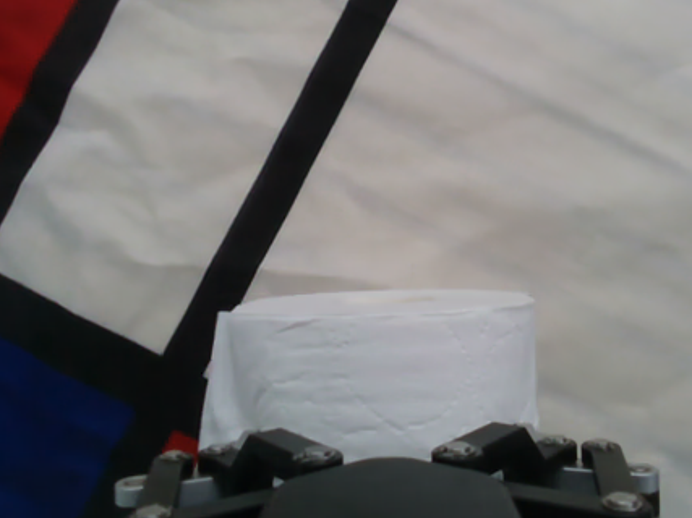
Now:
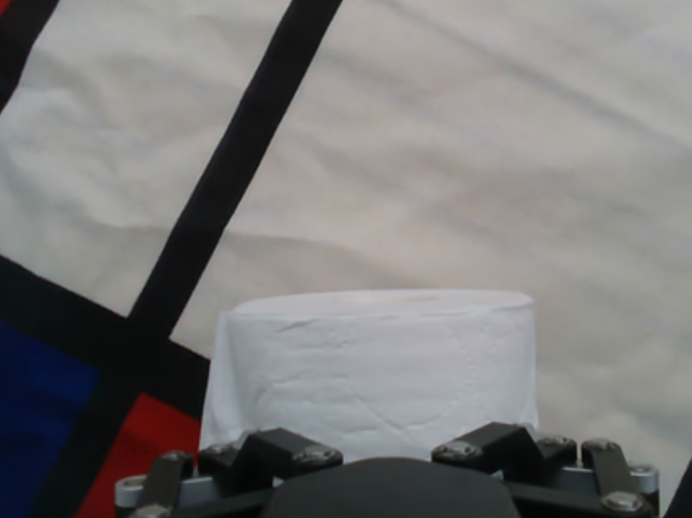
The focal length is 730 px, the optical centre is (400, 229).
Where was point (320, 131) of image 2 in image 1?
[352, 170]
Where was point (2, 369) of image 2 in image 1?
[39, 406]
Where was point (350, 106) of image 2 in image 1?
[382, 145]
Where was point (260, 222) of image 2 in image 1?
[292, 260]
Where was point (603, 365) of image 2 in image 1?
[636, 403]
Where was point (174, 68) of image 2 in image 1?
[209, 109]
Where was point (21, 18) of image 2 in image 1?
[61, 61]
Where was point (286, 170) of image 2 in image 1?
[318, 209]
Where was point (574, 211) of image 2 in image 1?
[605, 249]
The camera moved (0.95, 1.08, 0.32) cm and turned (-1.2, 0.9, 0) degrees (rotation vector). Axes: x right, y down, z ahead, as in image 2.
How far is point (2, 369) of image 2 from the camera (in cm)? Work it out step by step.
Same point in image 1: (39, 406)
Lens distortion: small
With the camera's turn undone = (39, 406) rotated by (1.2, -0.9, 0) degrees = (26, 391)
Disparity in x = 26 - 2 = 24 px
Pixels from centre = 26 - 400 = -374 px
Depth = (focal length * move right - pixels from centre * move ahead) / disparity = (730 * 0.95 - (-374) * 0.32) / 24 = (693.5 - (-119.68)) / 24 = 813.18 / 24 = 33.9 cm
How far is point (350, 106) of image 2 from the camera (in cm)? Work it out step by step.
Same point in image 1: (382, 145)
Lens distortion: small
With the camera's turn undone = (382, 145) rotated by (1.2, -0.9, 0) degrees = (370, 129)
Disparity in y = 129 - 106 = 23 px
Pixels from centre = 129 - 229 = -100 px
Depth = (focal length * move down - pixels from centre * move ahead) / disparity = (730 * 1.08 - (-100) * 0.32) / 23 = (788.4 - (-32)) / 23 = 820.4 / 23 = 35.7 cm
